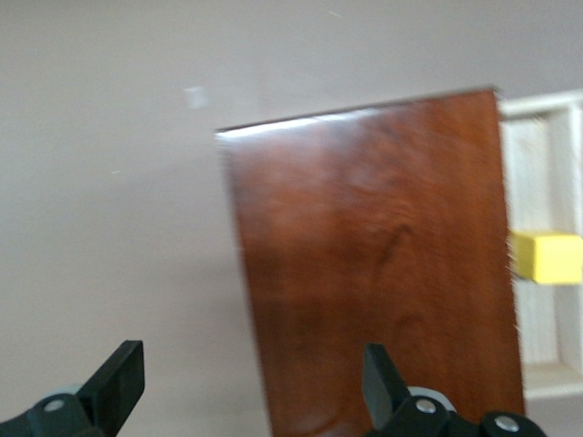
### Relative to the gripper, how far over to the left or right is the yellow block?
Right 28.7 centimetres.

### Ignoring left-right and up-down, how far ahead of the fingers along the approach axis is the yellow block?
21.6 centimetres.

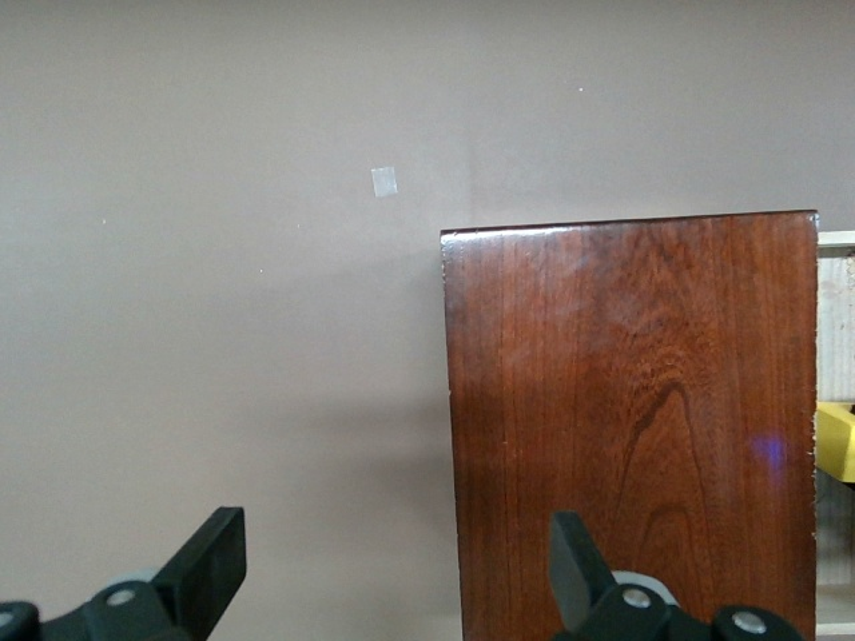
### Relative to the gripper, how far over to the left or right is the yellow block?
Right 31.8 centimetres.

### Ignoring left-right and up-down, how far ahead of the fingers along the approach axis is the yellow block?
22.6 centimetres.

